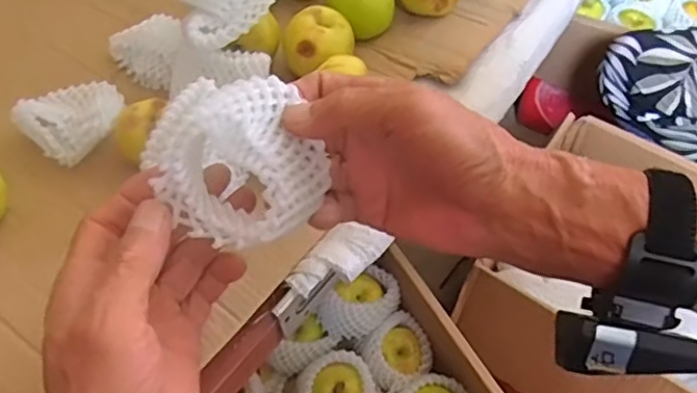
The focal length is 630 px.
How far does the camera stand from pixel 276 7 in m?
0.643

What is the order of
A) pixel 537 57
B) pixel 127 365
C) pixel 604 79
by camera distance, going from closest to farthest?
pixel 127 365
pixel 537 57
pixel 604 79

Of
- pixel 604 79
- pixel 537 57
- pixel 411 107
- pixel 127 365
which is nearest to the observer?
pixel 127 365

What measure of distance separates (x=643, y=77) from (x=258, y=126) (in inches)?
24.49

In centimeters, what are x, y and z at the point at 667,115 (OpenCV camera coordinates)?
(38.4, -9.7, 76.4)

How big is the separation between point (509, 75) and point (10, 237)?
0.447 meters

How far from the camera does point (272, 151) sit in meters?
0.307

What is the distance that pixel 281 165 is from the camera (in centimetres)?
30.8

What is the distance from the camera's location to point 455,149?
0.964ft

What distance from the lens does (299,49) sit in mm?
561

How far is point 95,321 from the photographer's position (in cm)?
26.6

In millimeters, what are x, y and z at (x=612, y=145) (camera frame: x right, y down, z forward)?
(328, -64, 787)

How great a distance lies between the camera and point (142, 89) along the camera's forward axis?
590mm

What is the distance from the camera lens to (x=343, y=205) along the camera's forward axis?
36.6 cm

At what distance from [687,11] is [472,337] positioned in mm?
614

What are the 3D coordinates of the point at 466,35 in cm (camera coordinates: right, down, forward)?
(11.5, -15.6, 61.7)

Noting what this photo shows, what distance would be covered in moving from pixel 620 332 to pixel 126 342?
234 millimetres

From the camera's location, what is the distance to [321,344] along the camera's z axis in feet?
2.205

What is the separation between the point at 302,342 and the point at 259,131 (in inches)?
15.85

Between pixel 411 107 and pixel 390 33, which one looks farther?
pixel 390 33

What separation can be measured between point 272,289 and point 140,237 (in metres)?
0.173

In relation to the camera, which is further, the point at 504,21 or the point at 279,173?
the point at 504,21

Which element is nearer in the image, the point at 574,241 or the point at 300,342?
the point at 574,241
